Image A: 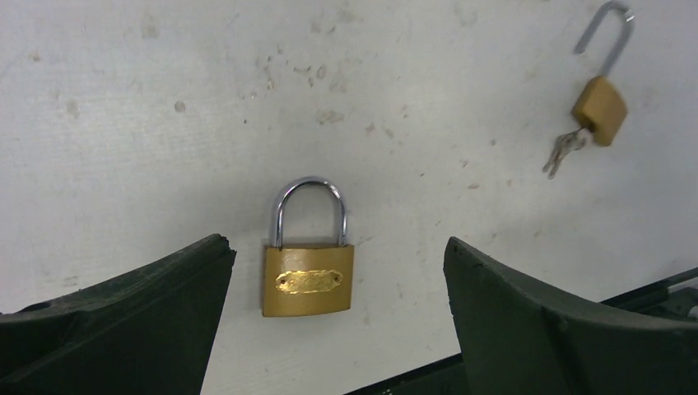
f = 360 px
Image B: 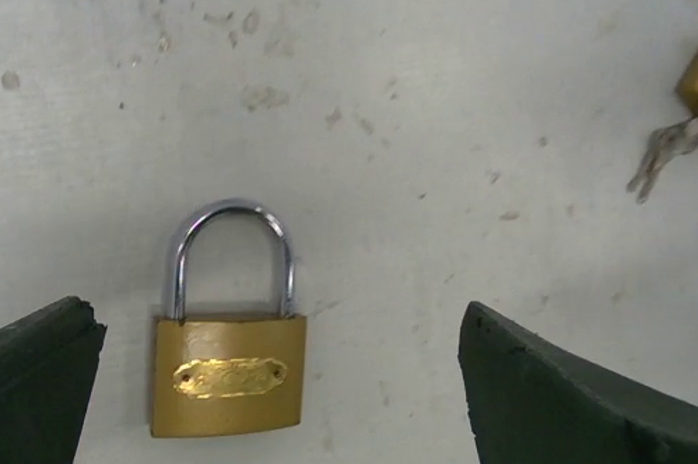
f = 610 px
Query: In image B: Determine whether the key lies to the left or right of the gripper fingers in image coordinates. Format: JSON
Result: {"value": "right"}
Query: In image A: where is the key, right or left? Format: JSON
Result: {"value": "right"}
